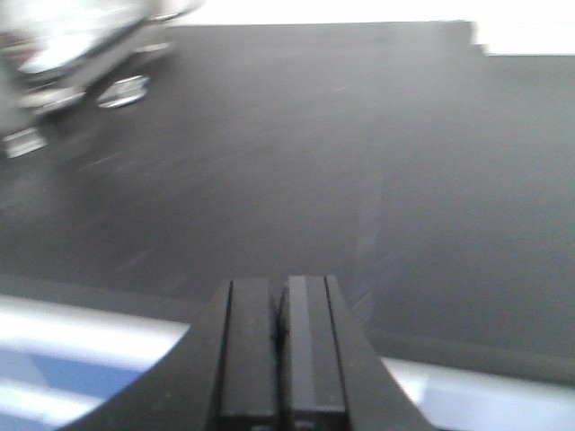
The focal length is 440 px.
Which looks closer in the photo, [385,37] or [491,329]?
[491,329]

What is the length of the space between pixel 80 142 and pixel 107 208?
6.17 inches

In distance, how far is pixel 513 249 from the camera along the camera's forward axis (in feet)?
1.041

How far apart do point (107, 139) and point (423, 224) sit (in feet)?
1.211

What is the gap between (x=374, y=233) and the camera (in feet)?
1.124

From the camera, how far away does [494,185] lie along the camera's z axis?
1.251 feet

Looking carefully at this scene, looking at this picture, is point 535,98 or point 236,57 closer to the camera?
point 535,98

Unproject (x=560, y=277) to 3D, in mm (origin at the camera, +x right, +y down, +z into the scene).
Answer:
(185, 55, 293)

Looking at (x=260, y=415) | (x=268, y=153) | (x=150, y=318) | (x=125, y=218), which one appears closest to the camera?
(x=260, y=415)

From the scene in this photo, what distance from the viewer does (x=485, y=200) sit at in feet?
1.199

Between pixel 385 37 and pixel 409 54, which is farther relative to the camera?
pixel 385 37

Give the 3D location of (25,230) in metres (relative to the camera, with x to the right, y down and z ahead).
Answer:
(-0.222, 0.031, 0.392)

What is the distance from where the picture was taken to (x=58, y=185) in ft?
1.463

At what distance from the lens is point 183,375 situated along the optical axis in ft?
0.252

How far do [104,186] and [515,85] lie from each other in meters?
0.488

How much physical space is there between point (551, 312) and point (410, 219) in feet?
0.375

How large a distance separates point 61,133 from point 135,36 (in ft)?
0.751

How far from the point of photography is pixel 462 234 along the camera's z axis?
334 mm

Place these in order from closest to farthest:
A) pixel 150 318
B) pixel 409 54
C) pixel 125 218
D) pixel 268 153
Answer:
1. pixel 150 318
2. pixel 125 218
3. pixel 268 153
4. pixel 409 54

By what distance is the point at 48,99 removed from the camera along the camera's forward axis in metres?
0.524

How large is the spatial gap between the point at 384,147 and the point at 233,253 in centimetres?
20.1

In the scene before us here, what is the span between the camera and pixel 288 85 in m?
0.605

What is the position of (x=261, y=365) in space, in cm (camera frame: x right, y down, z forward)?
(-0.3, 3.2, 8.4)
